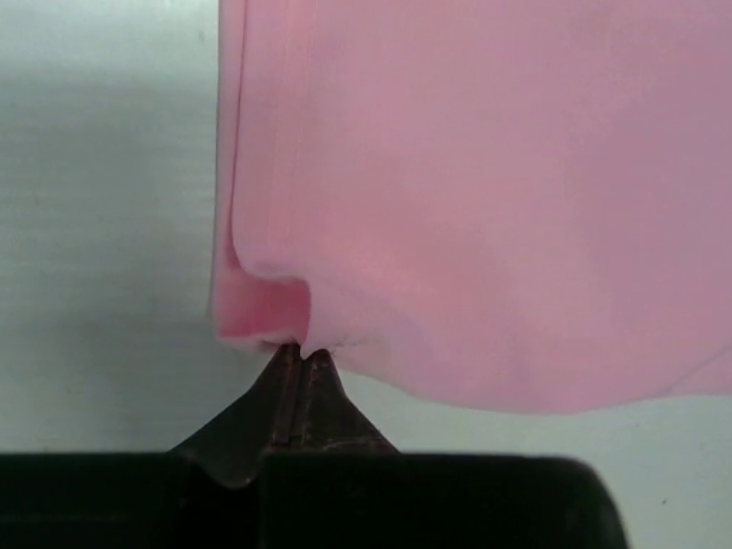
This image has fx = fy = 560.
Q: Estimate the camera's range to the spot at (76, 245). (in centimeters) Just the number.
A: 14.1
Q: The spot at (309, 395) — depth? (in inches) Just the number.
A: 4.1
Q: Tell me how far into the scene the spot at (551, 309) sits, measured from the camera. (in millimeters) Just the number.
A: 208
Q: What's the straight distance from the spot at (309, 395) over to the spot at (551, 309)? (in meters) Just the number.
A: 0.130
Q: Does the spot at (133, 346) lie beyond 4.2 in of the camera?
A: yes
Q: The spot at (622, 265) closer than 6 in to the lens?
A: no
